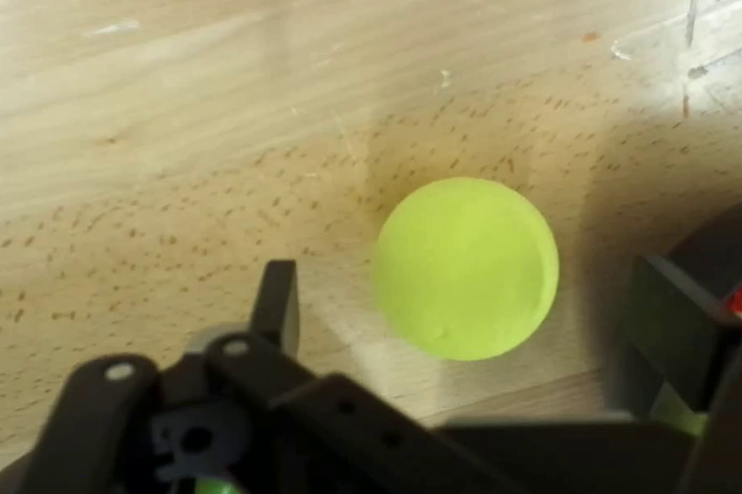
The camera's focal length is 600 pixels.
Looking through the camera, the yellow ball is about 171 mm away.
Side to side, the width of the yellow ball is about 57 mm.
